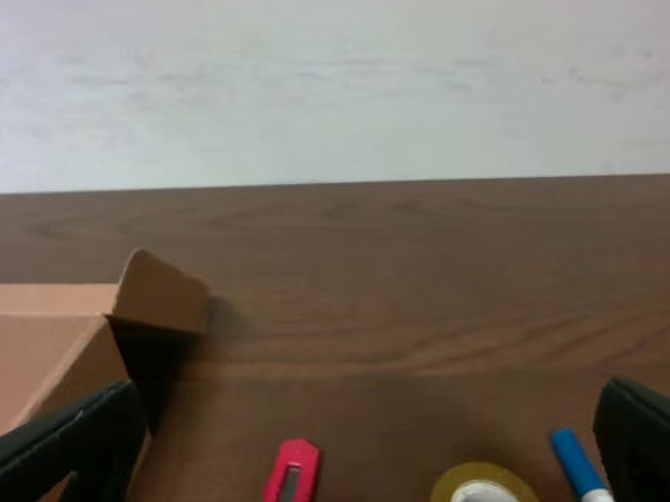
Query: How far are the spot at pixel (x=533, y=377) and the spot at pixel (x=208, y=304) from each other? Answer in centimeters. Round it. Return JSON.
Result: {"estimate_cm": 27}
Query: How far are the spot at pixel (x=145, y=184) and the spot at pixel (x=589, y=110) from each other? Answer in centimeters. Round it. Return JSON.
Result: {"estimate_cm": 57}
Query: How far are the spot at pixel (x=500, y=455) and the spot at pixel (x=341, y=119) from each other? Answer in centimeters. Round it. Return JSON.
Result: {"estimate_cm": 41}
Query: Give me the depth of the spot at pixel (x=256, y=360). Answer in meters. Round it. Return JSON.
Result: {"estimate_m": 0.34}
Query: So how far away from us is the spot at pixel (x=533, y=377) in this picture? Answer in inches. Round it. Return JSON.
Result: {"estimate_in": 12}
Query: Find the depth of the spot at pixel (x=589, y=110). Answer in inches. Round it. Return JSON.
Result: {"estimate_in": 22}
